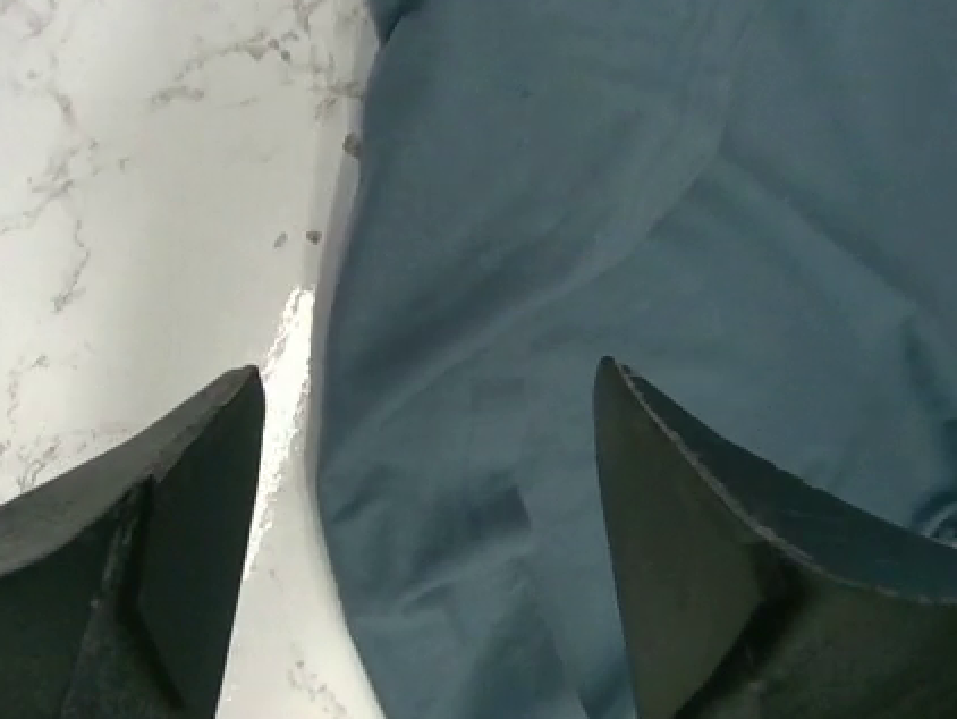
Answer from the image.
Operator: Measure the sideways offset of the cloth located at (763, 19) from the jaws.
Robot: right by 0.140 m
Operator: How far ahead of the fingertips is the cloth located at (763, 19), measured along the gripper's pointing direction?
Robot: around 0.240 m
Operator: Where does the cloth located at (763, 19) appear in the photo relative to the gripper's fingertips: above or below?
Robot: above
